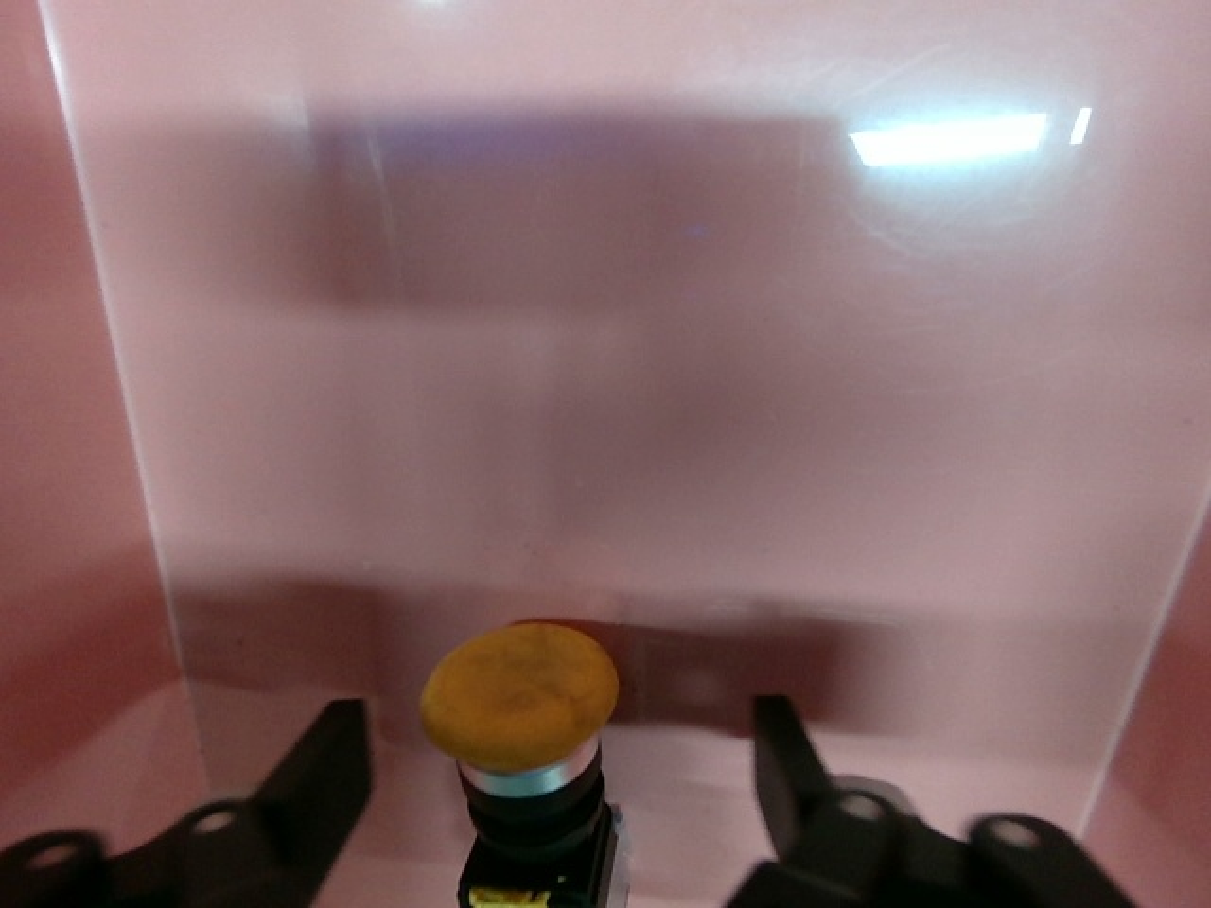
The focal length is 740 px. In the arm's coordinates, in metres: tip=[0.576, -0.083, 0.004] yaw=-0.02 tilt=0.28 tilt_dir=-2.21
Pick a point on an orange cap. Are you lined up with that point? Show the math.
Orange cap: pixel (521, 689)
Where the gripper would land: (561, 723)
Offset right in the image ≈ -0.004 m
Offset up in the image ≈ 0.019 m
Image right, in the arm's axes = (cos(yaw), sin(yaw)) = (cos(-0.02), sin(-0.02)) = (1.000, -0.020)
Image up, in the arm's axes = (-sin(yaw), cos(yaw)) = (0.020, 1.000)
Move = offset right × image right + offset up × image up = -0.004 × (1.000, -0.020) + 0.019 × (0.020, 1.000) = (-0.004, 0.019) m
Goal = tip + move = (0.576, -0.083) + (-0.004, 0.019) = (0.572, -0.064) m
Distance to move = √((-0.004)² + 0.019²) = 0.019 m
Lined up (within 0.02 m)? 0.019 < 0.02, so yes
